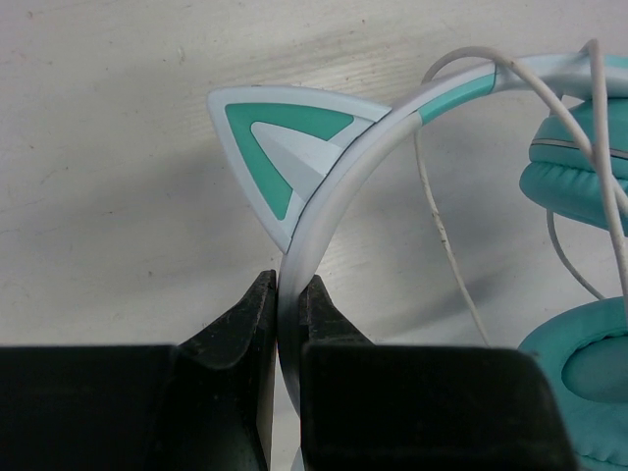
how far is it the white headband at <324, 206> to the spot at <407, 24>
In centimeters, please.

Estimated: 15.2 cm.

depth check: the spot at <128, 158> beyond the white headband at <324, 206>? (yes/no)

yes

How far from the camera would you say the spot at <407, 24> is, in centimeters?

It's roughly 21.0 cm from the lens.

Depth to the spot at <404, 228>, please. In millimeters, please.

Depth: 238 mm.

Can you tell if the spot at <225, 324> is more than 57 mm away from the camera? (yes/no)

yes

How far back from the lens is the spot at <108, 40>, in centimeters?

18.7 cm from the camera.

